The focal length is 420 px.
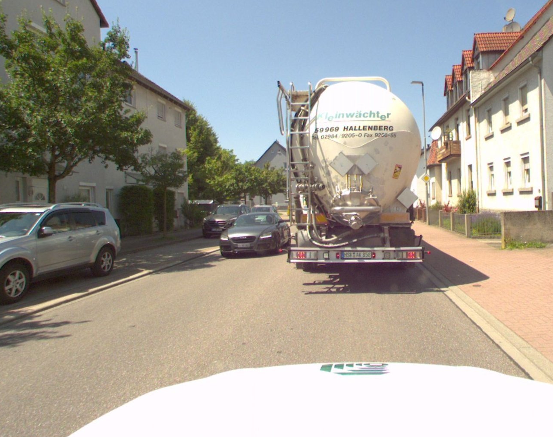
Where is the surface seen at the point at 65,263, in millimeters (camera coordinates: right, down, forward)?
(-4123, 877, 9355)

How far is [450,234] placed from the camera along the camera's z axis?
16.1 meters

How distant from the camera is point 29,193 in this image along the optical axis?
52.6 feet

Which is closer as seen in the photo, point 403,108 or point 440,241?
point 403,108

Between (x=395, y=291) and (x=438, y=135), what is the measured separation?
87.8 ft

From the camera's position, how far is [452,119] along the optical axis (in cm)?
2790

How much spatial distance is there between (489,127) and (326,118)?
17341mm

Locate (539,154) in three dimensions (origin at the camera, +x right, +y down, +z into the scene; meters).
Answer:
(10.16, -2.44, 14.59)

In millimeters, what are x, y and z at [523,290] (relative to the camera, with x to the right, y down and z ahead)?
(3955, 1157, 6159)

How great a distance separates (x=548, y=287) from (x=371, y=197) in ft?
10.5

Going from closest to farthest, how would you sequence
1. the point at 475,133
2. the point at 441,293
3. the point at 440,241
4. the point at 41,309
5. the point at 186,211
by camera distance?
the point at 441,293, the point at 41,309, the point at 440,241, the point at 475,133, the point at 186,211

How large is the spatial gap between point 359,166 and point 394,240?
1.45 meters

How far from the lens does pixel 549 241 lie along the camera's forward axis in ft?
35.3

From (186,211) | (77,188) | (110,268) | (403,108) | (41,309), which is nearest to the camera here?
(403,108)

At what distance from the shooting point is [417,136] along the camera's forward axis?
7.10m

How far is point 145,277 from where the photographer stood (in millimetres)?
10777

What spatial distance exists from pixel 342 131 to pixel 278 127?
1.08 meters

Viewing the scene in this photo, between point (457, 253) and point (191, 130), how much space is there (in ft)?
140

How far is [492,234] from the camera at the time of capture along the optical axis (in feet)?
49.0

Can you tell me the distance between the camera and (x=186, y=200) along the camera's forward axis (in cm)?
2889

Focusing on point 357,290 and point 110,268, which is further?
point 110,268

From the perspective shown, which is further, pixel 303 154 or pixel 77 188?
pixel 77 188

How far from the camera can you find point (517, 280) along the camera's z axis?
696 cm
